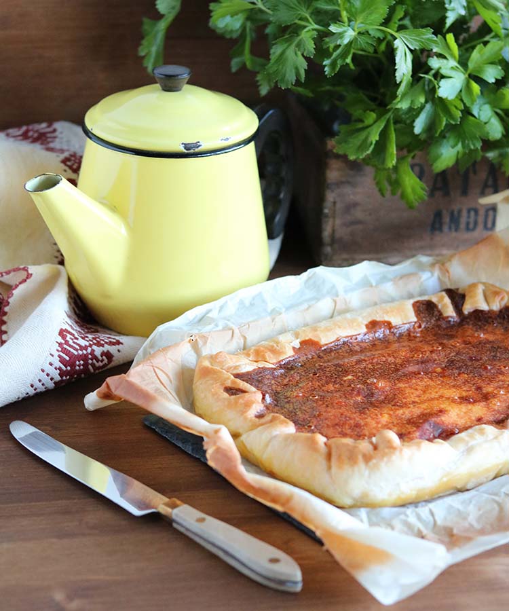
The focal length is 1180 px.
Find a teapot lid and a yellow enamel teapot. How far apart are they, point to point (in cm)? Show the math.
Teapot lid: pixel (170, 119), depth ≈ 81.3 cm
Yellow enamel teapot: pixel (167, 200), depth ≈ 82.6 cm
Difference across the image ≈ 5.5 cm
Depth difference = 82.6 - 81.3 = 1.3 cm
Total distance = √(difference across the image² + depth difference²) = √(5.5² + 1.3²) = 5.7 cm
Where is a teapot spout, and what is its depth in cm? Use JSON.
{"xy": [83, 232], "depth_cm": 80.9}
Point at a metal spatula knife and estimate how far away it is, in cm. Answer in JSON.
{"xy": [168, 508], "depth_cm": 69.6}
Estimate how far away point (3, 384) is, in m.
0.788
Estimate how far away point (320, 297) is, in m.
0.896
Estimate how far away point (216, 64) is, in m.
1.041
